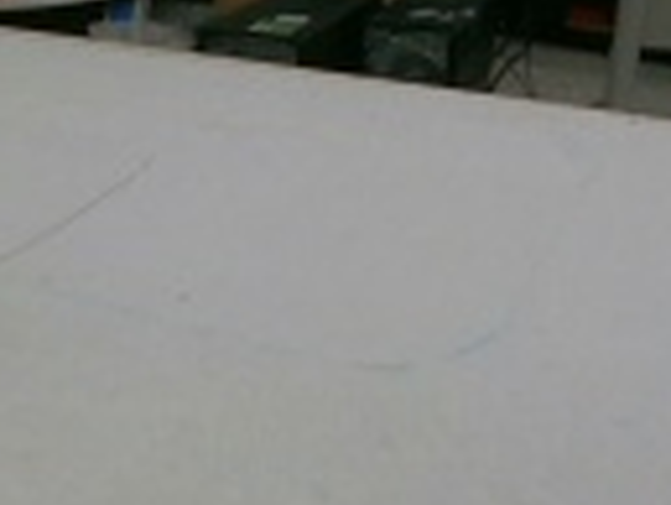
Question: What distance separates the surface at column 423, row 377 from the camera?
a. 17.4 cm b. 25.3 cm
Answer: b

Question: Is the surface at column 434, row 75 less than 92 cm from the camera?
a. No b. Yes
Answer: a

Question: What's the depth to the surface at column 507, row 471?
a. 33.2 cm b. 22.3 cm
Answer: b

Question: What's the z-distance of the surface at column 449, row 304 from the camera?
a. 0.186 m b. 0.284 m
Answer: b

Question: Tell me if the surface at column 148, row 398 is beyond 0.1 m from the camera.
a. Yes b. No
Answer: a

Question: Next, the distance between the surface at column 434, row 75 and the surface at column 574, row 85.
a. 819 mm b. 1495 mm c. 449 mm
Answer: a

